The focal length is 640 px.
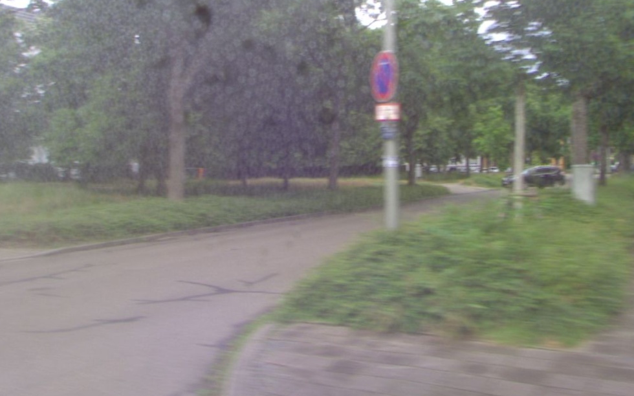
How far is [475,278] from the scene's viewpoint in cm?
603

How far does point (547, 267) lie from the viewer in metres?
5.81

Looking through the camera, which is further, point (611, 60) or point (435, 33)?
point (435, 33)

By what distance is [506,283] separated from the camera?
6034mm

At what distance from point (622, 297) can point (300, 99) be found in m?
25.6

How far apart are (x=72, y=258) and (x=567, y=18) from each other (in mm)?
9524

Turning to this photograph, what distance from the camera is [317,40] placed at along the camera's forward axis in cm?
2086

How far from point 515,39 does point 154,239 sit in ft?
31.0

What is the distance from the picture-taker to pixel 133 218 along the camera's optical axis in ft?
50.7

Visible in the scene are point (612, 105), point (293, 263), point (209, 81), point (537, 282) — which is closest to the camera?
point (537, 282)

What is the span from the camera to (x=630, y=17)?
939 centimetres

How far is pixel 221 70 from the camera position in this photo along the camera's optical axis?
25868mm

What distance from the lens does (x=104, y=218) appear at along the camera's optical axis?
14600 mm

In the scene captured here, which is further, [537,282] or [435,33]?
[435,33]

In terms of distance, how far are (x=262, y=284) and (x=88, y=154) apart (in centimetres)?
1821

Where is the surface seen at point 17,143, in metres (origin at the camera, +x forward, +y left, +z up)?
(38.00, 18.54, 3.24)

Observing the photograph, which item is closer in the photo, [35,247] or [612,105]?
[35,247]

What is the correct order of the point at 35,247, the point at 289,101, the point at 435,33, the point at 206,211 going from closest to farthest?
the point at 435,33 < the point at 35,247 < the point at 206,211 < the point at 289,101

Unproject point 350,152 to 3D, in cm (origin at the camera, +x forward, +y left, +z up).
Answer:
(5985, -306, 416)

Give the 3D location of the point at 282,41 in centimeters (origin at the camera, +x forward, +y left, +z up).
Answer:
(2145, 120, 515)

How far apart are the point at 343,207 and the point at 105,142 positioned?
31.9ft

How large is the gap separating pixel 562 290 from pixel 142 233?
11713 mm

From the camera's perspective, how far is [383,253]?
7.23 m
